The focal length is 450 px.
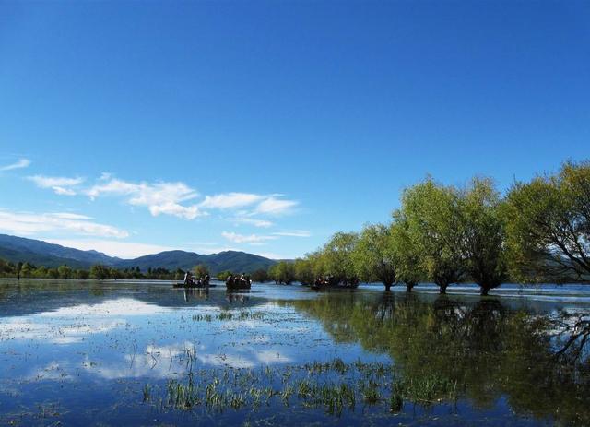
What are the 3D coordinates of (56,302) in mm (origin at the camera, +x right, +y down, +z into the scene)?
(-25184, 9450, 48000)

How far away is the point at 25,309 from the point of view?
39.5m

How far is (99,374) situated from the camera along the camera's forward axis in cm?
1582

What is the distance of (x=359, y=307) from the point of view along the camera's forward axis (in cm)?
4541

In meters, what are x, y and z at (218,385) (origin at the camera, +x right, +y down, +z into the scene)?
(-2.41, 5.46, 14.38)

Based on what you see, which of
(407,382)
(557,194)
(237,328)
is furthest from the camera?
(557,194)

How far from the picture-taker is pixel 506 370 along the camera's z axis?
17.1m

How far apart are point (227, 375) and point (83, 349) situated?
8.82 m

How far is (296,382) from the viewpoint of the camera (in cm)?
1484

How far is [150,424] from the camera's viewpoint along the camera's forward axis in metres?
10.8

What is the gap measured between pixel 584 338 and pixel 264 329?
61.2 ft

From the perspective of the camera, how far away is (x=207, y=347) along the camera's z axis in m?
21.8

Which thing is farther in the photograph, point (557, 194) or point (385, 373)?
point (557, 194)

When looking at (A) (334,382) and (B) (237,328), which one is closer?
(A) (334,382)

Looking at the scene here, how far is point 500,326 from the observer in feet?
100

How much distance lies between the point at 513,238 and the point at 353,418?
4558 cm

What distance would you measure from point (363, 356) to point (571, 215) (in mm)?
38929

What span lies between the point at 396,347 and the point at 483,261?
49699mm

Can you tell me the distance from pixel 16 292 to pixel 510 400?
228ft

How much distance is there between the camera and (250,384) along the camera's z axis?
14703mm

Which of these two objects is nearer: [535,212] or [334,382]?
[334,382]

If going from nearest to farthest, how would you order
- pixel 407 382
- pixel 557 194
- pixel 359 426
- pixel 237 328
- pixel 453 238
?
1. pixel 359 426
2. pixel 407 382
3. pixel 237 328
4. pixel 557 194
5. pixel 453 238

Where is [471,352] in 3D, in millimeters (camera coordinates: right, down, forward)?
(8053, 6350, 20719)
